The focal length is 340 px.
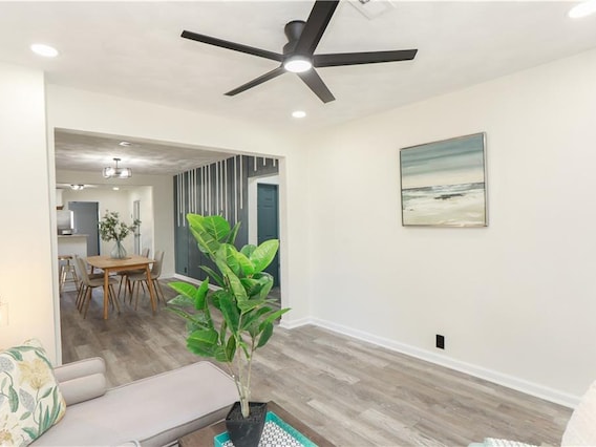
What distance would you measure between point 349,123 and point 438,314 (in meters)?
2.29

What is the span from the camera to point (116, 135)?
3.05 m

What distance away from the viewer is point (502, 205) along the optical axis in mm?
2870

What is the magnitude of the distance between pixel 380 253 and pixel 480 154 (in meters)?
1.39

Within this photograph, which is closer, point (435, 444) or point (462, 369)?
point (435, 444)

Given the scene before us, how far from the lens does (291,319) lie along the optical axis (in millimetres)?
4406

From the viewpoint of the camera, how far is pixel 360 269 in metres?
3.98

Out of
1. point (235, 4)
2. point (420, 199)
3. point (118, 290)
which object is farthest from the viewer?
point (118, 290)

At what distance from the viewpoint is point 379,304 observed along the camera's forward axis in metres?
3.79

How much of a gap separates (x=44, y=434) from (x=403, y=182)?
10.8 feet

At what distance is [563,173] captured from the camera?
2.57 m

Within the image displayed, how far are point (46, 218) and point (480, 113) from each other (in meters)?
3.60

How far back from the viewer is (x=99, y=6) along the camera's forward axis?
1.75m

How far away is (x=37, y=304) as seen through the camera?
2.44 m

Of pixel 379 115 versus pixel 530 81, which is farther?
pixel 379 115

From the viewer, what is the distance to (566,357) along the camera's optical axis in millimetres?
2587

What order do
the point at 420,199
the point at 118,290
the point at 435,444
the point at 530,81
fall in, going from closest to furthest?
the point at 435,444
the point at 530,81
the point at 420,199
the point at 118,290

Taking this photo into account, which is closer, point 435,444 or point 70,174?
point 435,444

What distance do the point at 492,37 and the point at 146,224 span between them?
836 cm

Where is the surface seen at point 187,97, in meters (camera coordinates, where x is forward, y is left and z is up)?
(3.09, 1.02, 1.16)

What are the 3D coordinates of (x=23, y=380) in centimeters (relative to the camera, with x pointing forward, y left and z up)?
(143, 119, -68)

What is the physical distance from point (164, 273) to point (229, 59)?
6.71 metres

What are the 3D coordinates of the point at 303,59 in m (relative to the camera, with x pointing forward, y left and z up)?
(1.89, -0.03, 0.91)
